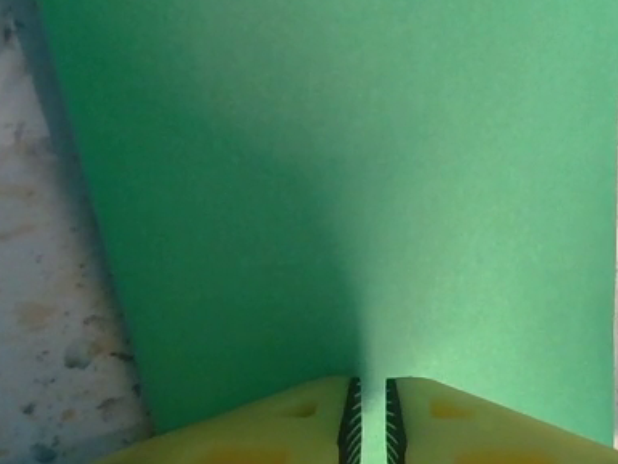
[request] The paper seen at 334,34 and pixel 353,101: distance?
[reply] 0.4 inches.
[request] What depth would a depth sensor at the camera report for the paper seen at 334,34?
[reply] 2.9 inches.
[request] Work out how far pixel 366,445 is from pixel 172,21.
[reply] 2.8 inches.
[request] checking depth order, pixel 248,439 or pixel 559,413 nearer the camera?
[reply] Pixel 248,439.
